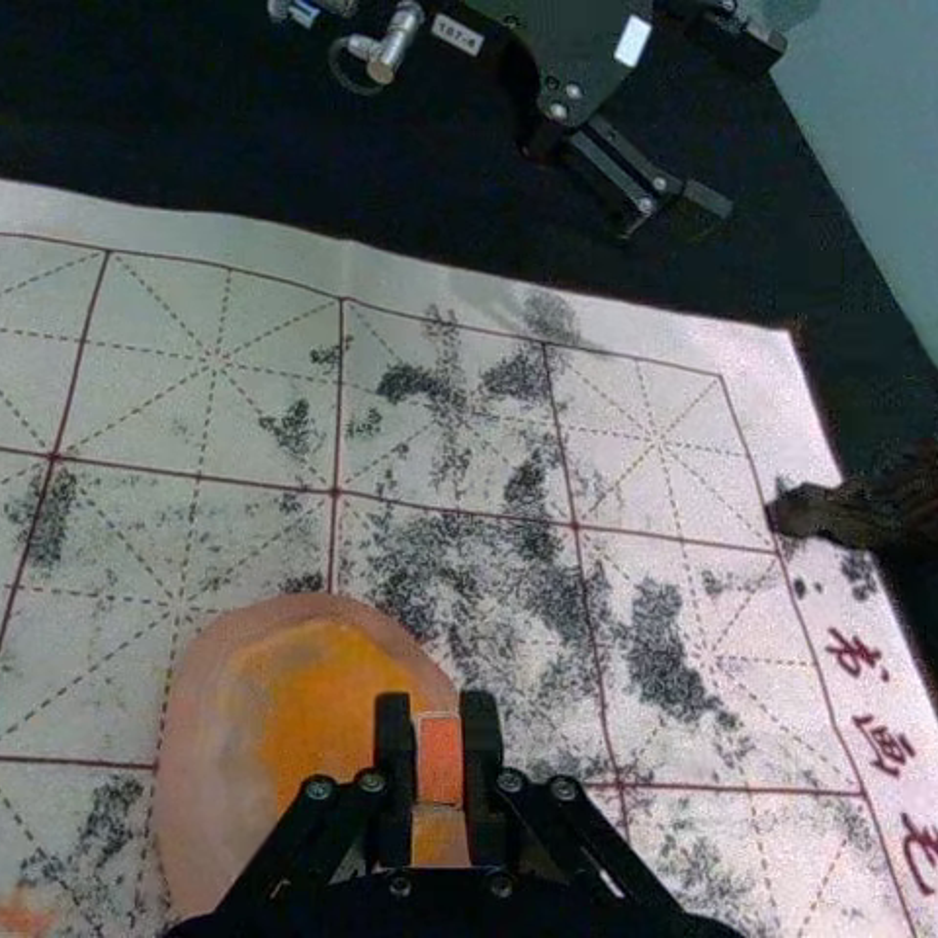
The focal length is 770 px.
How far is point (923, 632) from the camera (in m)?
0.329
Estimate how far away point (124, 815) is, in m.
0.213
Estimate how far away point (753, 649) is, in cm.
30.1
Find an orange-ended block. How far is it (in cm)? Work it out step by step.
Pixel: (438, 733)
Opposite edges: (439, 714), (439, 804)
Apparent size = 804 - 714 = 90 px
True size ≈ 1.7 cm
Distance = focal length × true size / apparent size = 770 × 1.7 / 90 = 14.5 cm
